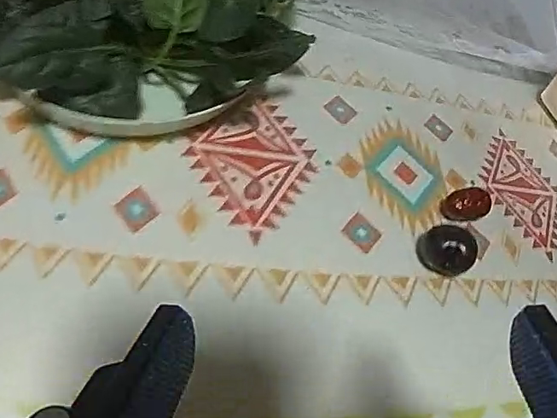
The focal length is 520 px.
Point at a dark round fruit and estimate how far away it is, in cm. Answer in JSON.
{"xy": [445, 251], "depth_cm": 26.3}
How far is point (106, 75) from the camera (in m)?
0.229
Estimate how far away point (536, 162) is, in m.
0.377
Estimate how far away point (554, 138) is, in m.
0.409
